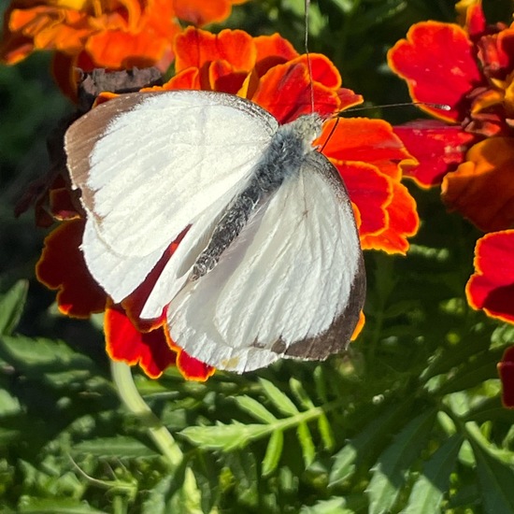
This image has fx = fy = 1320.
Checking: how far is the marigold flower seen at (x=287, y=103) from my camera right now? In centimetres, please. Roughly 19.3 centimetres from the viewpoint.
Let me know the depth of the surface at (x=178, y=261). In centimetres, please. The surface at (x=178, y=261) sits about 18.2 centimetres away.
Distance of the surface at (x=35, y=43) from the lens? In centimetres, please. 19.1 centimetres from the camera.
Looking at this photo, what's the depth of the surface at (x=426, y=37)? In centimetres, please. Around 19.6 centimetres.
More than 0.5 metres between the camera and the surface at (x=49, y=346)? No.
